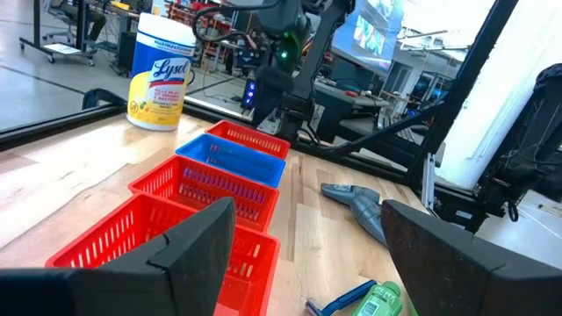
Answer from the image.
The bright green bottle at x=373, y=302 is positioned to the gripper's right.
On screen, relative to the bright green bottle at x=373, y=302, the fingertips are higher.
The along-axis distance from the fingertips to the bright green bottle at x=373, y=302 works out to 0.107 meters.
